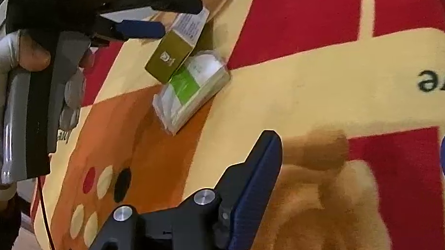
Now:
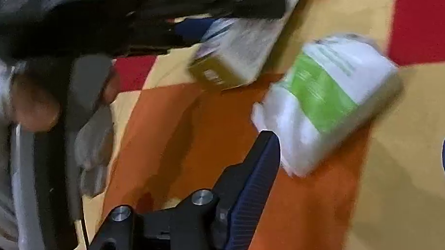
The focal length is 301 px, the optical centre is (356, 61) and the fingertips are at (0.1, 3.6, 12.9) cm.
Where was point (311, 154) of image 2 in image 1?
[176, 118]
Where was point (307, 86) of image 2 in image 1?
[179, 79]
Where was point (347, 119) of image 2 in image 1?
[195, 97]
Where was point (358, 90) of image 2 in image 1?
[201, 80]
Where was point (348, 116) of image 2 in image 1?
[196, 94]
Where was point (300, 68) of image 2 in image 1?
[177, 71]
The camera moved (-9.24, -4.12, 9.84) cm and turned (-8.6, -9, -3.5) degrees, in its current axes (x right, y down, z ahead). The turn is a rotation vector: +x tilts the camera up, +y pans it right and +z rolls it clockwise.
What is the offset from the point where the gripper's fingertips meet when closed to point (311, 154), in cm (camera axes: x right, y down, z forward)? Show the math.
Match in image 1: (176, 118)
Lens distortion: significant, but it mostly cancels in the depth
Corrected for the turn = (176, 118) rotated by (8.6, 9, 3.5) degrees = (236, 61)
Shift in y = 61 - 154 = -93 px
Pixels from centre = 61 - 61 = 0 px
Depth = (focal length × move down - pixels from centre × move ahead) / shift = (301 × (-4.12) - 0 × 9.84) / (-93) = (-1240.12 - 0) / (-93) = -1240.12 / (-93) = 13.3 cm
Right of the camera ≈ -2.0 cm
Down from the camera ≈ 4.3 cm
Offset = (right, down, depth) - fingertips = (-2.0, 4.3, 13.3) - (0.1, 3.6, 12.9) = (-2.1, 0.7, 0.4) cm
Between the fingers? maybe
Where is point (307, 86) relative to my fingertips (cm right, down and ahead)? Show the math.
Match in image 1: (179, 79)
Lens distortion: too large to triangulate
Depth ≈ 15.3 cm
Right of the camera = (x - centre x) × depth / focal length = (307 - 356) × 15.3 / 301 = -2.5 cm
Down from the camera = (y - centre y) × depth / focal length = (86 - 61) × 15.3 / 301 = 1.3 cm
Offset = (right, down, depth) - fingertips = (-2.5, 1.3, 15.3) - (0.1, 3.6, 12.9) = (-2.6, -2.3, 2.4) cm
Between the fingers? no
